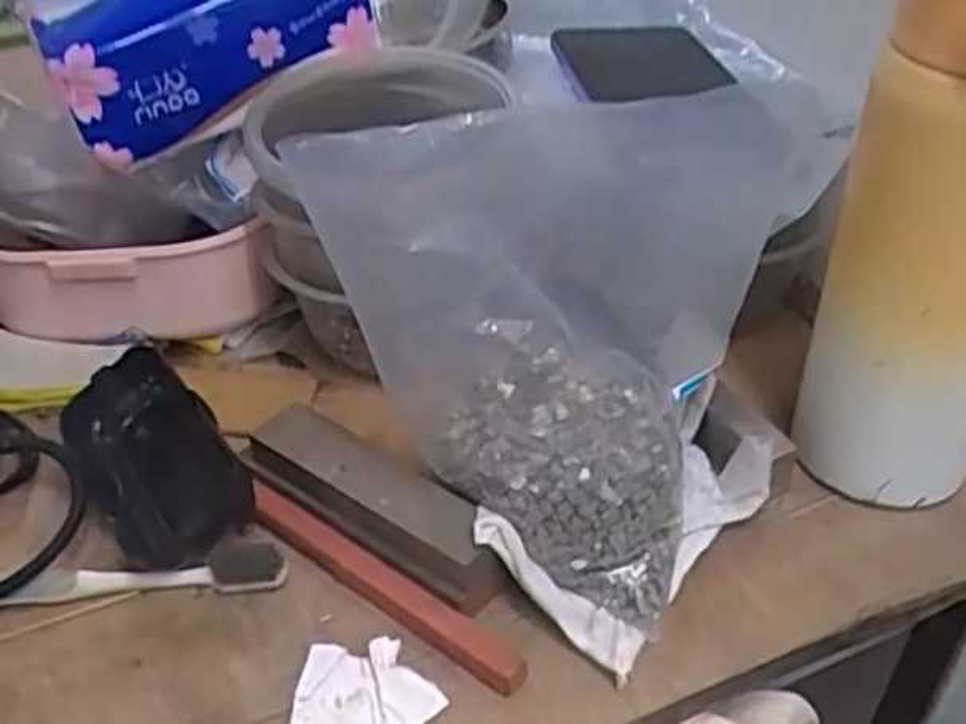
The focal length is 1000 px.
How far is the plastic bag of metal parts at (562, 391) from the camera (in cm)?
35.6
